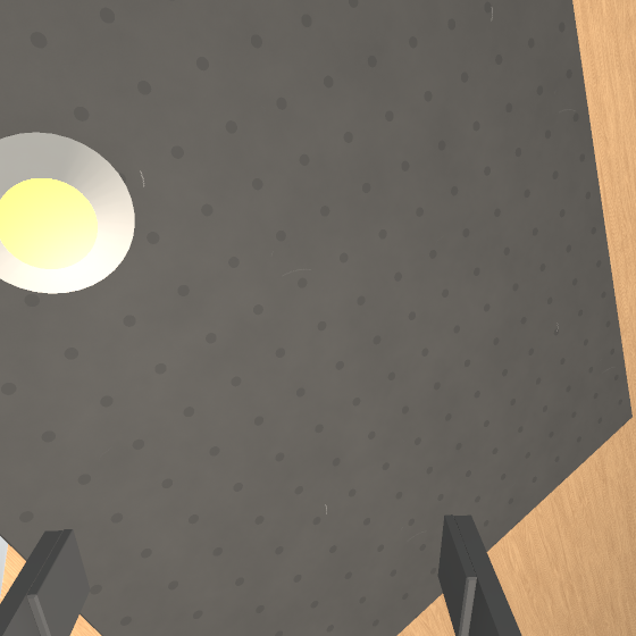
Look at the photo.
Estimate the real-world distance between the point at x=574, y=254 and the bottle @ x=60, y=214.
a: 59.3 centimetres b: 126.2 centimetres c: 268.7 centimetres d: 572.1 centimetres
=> a
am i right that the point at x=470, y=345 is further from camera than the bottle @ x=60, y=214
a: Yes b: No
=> a
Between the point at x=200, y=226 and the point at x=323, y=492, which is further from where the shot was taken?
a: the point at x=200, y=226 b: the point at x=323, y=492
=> b
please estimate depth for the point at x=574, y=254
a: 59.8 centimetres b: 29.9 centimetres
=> a
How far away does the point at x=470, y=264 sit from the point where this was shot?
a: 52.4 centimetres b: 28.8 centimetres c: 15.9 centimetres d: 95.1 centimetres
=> a
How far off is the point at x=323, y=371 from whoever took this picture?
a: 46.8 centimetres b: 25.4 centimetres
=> a
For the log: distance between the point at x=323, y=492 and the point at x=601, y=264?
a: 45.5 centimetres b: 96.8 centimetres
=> a
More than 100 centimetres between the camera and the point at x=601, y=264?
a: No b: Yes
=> a
